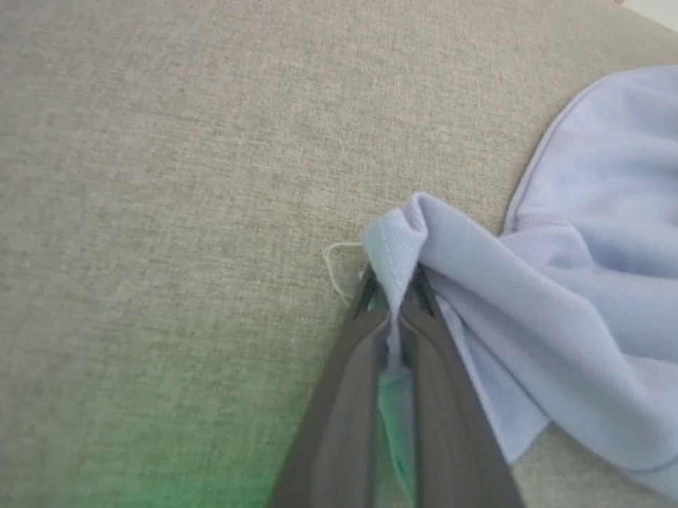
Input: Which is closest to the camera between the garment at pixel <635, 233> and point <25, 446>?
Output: point <25, 446>
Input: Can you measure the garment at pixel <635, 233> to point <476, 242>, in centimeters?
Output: about 7.1 cm
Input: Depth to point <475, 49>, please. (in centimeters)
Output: about 15.7 cm
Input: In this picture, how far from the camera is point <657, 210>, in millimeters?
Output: about 135 mm
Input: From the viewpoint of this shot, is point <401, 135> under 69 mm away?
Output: no
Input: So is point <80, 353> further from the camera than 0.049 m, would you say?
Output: yes
